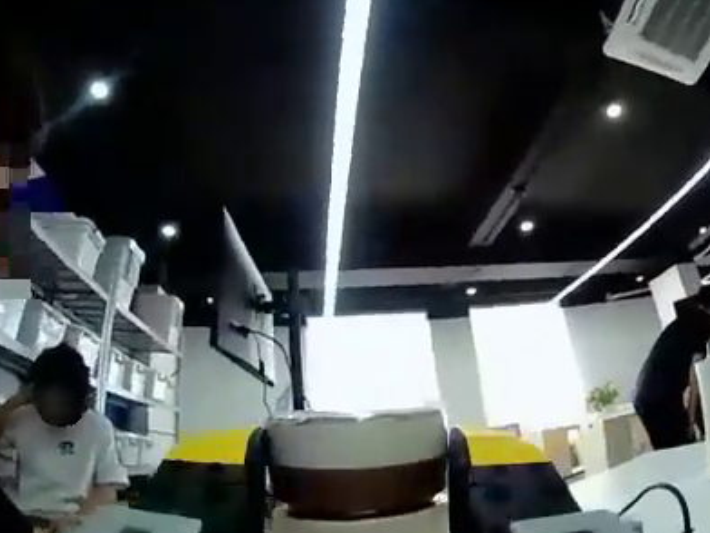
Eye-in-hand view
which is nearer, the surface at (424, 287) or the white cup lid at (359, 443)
the white cup lid at (359, 443)
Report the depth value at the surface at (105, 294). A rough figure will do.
about 1.9 m
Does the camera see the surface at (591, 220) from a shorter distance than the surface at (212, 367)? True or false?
true
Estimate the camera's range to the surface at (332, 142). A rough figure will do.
about 2.6 m
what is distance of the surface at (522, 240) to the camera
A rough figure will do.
about 4.0 m
